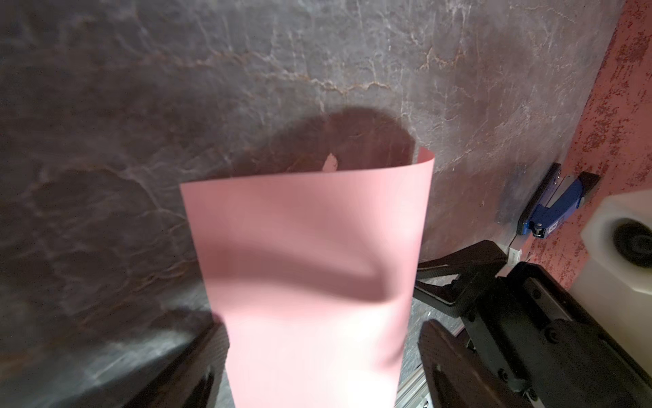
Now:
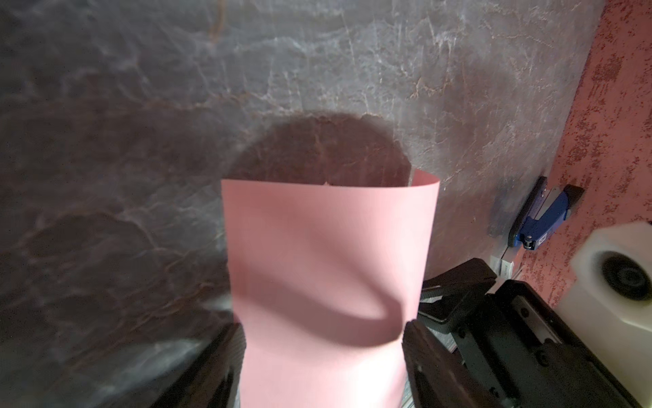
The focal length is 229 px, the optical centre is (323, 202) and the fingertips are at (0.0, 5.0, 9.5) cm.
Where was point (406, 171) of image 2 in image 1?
[412, 147]
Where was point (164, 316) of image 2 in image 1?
[169, 278]
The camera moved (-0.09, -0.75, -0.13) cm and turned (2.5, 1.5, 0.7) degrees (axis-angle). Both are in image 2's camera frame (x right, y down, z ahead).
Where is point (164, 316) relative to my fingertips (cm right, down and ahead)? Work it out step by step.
Match in image 1: (169, 278)
Lens distortion: small, but non-square pixels can throw off triangulation
Depth by eye ≈ 7.7 cm
Right of the camera ≈ -5.4 cm
Down from the camera ≈ 3.6 cm
From the fingertips = (right, down, depth) − fingertips = (-5.4, 3.6, 7.7) − (0.0, 5.0, 9.5) = (-5.4, -1.4, -1.8) cm
Between the fingers? no
